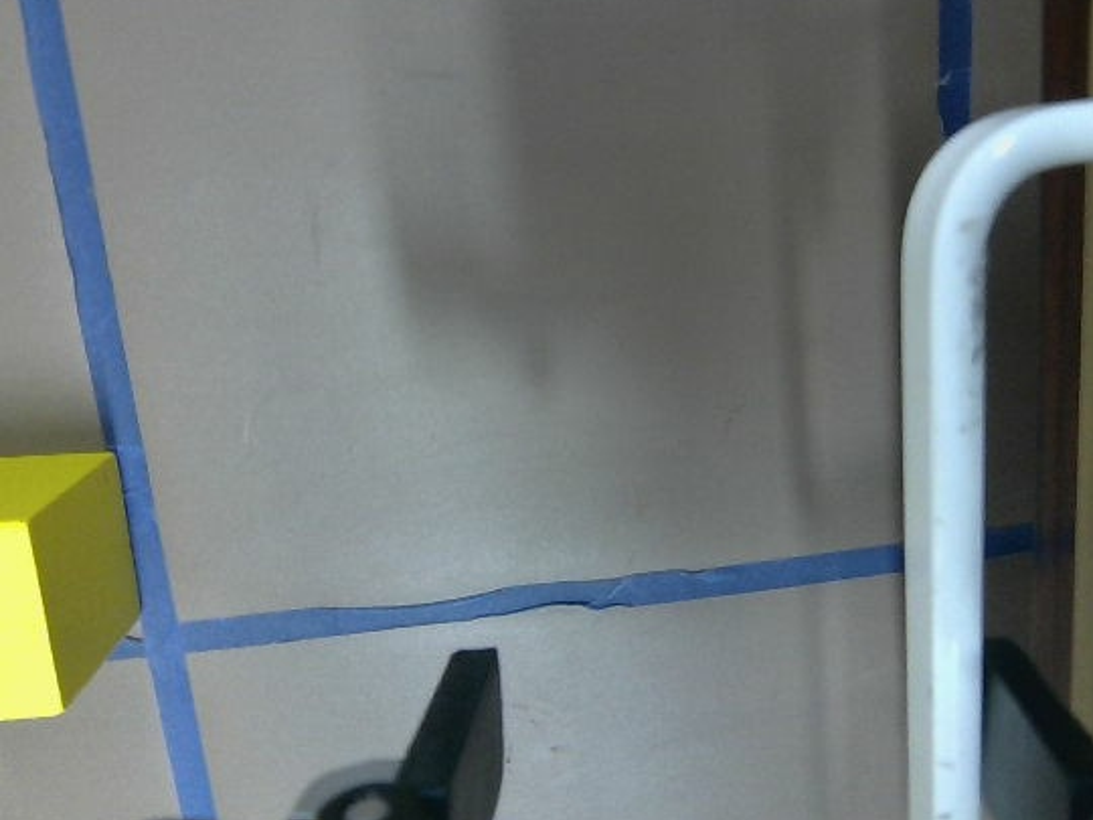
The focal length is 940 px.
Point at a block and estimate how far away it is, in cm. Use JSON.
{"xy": [69, 600], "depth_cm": 23.3}
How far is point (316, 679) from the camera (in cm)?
28.5
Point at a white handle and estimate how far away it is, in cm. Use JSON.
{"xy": [1000, 150], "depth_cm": 14.9}
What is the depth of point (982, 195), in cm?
15.0
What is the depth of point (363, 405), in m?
0.269
